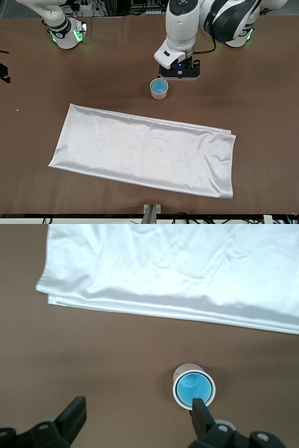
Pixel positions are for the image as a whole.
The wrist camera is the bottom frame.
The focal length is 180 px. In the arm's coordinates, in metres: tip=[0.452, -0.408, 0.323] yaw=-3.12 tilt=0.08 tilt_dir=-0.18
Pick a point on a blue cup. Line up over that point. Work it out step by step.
Blue cup: at (194, 387)
Where the gripper would land: (156, 352)
Gap right in the picture ≈ 0.096 m
Gap up in the picture ≈ -0.088 m
Picture right, in the arm's axes = (cos(yaw), sin(yaw)) = (cos(-3.12), sin(-3.12)) = (-1.000, -0.022)
Picture up, in the arm's axes = (-sin(yaw), cos(yaw)) = (0.022, -1.000)
Move = gap right × picture right + gap up × picture up = 0.096 × (-1.000, -0.022) + (-0.088) × (0.022, -1.000) = (-0.098, 0.086) m
Target = tip + move = (0.452, -0.408) + (-0.098, 0.086) = (0.354, -0.322) m
Distance to move = √((-0.098)² + 0.086²) = 0.130 m
Lined up before the move (within 0.02 m)? 0.130 ≥ 0.02, so no
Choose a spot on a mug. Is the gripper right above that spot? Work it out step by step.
Mug: at (181, 373)
Where the gripper would land: (156, 352)
Gap right in the picture ≈ 0.057 m
Gap up in the picture ≈ -0.037 m
Picture right, in the arm's axes = (cos(yaw), sin(yaw)) = (cos(-3.12), sin(-3.12)) = (-1.000, -0.022)
Picture up, in the arm's axes = (-sin(yaw), cos(yaw)) = (0.022, -1.000)
Move = gap right × picture right + gap up × picture up = 0.057 × (-1.000, -0.022) + (-0.037) × (0.022, -1.000) = (-0.058, 0.036) m
Target = tip + move = (0.452, -0.408) + (-0.058, 0.036) = (0.394, -0.372) m
Distance to move = √((-0.058)² + 0.036²) = 0.068 m
Lined up (within 0.02 m)? 0.068 ≥ 0.02, so no
